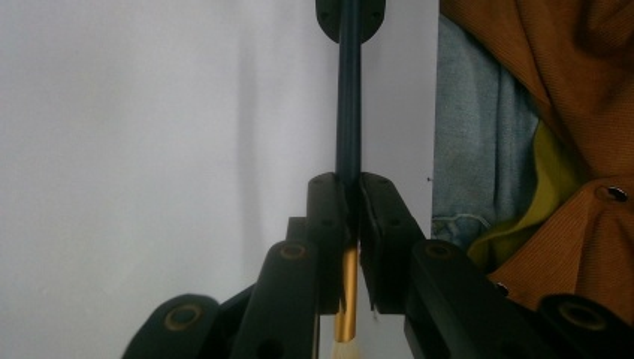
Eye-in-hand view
Q1. What's the distance to pixel [598, 105] from the camera position (centimetres)?
A1. 18.7

Q2. Next, the distance between pixel [594, 129] and pixel [533, 216]. [centimetres]
A2. 6.0

Q3. Which one is more in the foreground, pixel [251, 205] or pixel [594, 129]?
A3. pixel [251, 205]

Q4. camera distance: pixel [121, 305] less than pixel [533, 216]? Write 1 for yes and 0 for no.
A4. 1

Q5. How far away from the viewer does pixel [462, 99] sit (centimetres)?
A5. 23.7

Q6. depth from camera for pixel [380, 154]
[centimetres]
A6. 16.5

